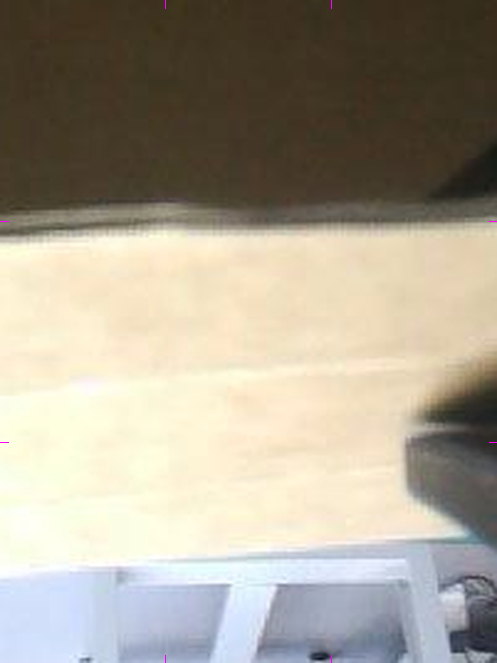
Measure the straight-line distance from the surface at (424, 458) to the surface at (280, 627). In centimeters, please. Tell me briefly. About 278.2 cm, straight-line.
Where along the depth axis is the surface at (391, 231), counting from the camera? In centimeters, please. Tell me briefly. 8.3 cm, roughly.
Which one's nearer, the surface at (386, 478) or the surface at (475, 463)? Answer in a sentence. The surface at (475, 463) is the nearer one.
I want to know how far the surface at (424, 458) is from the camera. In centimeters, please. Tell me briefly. Close to 11.0 cm.
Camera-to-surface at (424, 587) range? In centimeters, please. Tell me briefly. About 226.3 cm from the camera.
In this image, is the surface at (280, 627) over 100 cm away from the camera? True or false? True
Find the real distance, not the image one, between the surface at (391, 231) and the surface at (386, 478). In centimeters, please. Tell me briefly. Approximately 4.9 cm.
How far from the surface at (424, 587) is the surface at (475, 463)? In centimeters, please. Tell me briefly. 223.2 cm or so.
